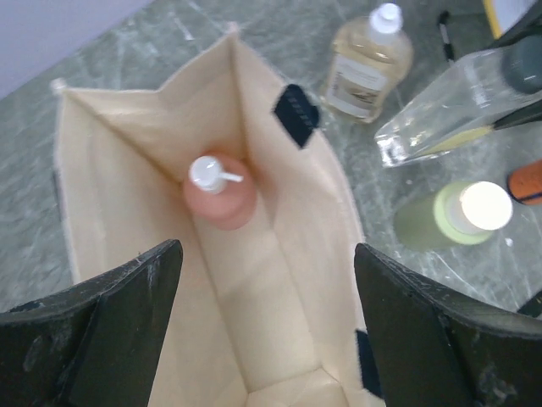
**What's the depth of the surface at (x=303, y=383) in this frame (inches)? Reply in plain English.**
From the lens, the surface at (x=303, y=383) is about 16.6 in away.

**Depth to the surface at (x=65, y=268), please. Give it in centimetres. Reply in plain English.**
The surface at (x=65, y=268) sits 46.0 cm from the camera.

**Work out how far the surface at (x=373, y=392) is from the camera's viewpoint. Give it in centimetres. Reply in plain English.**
From the viewpoint of this photo, the surface at (x=373, y=392) is 21.2 cm away.

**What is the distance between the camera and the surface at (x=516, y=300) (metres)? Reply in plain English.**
The surface at (x=516, y=300) sits 0.447 m from the camera.

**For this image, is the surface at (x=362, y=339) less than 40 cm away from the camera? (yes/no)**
yes

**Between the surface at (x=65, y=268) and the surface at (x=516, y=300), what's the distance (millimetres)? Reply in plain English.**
The real-world distance between the surface at (x=65, y=268) and the surface at (x=516, y=300) is approximately 623 mm.

